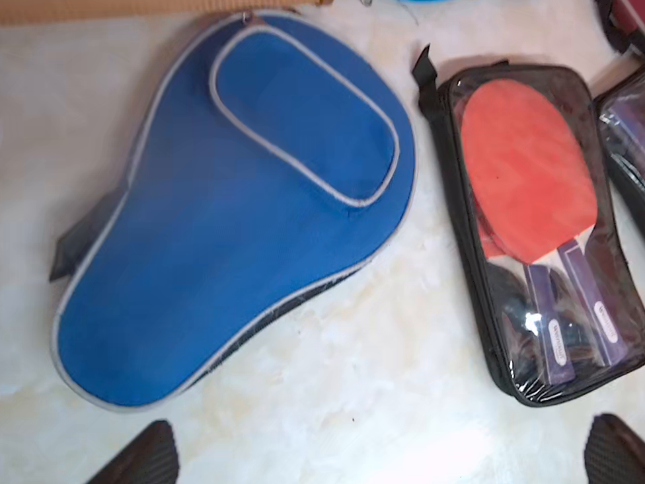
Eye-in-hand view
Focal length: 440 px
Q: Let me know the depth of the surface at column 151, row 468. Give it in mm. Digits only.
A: 94
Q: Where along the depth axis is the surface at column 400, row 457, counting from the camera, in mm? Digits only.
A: 346
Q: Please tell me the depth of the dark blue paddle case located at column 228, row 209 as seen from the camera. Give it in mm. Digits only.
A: 299
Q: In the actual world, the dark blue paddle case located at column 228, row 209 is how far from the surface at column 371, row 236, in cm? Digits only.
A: 10.1
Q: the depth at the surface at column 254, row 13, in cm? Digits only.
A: 33.4
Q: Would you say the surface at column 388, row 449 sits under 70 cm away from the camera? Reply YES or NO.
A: YES
